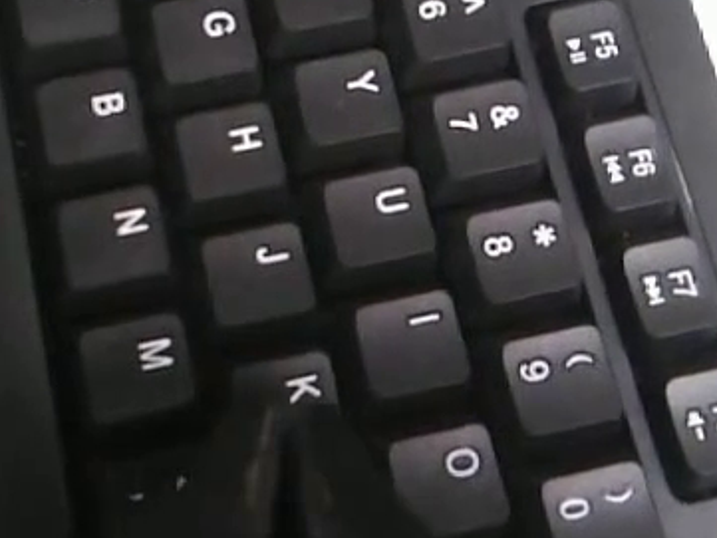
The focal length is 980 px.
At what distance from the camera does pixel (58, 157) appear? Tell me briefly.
13.8cm, roughly.
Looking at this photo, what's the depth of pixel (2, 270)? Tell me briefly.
Around 13.5cm.
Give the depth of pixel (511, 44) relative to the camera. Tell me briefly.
Depth: 15.3cm.
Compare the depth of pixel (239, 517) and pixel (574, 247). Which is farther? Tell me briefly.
I'd go with pixel (574, 247).
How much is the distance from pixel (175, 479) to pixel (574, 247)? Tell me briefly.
My estimate is 6.6cm.
